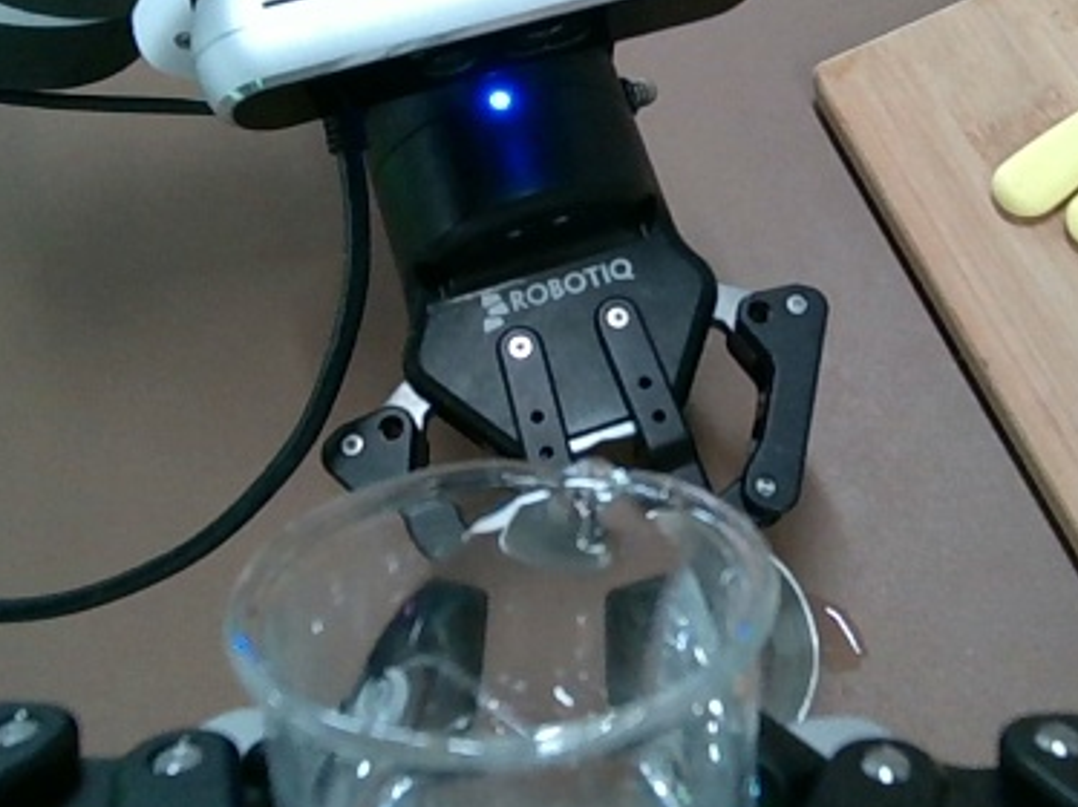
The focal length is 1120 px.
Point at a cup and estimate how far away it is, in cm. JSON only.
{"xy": [497, 655], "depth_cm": 16.0}
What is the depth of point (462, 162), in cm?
24.3
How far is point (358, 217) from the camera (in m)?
0.280
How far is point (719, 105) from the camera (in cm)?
42.9
